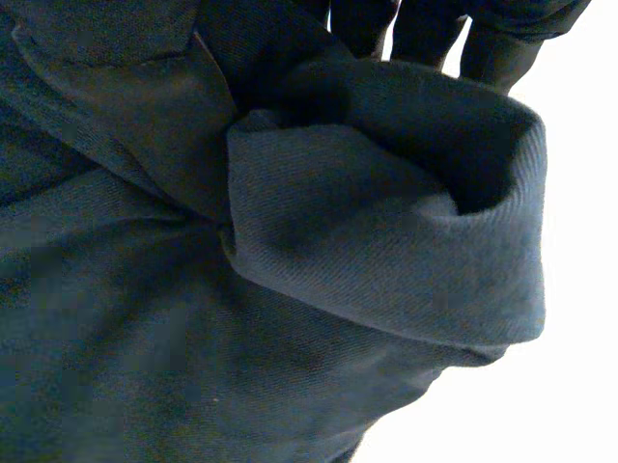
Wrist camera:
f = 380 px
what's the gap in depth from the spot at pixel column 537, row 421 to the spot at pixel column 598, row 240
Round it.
The gap is 8 centimetres.
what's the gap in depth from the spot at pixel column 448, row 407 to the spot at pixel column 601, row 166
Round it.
The gap is 11 centimetres.
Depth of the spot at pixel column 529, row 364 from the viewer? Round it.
Close to 50 centimetres.
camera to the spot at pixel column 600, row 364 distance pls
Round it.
Close to 50 centimetres.
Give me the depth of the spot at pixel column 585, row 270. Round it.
Approximately 54 centimetres.
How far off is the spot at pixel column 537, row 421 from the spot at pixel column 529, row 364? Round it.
approx 7 centimetres
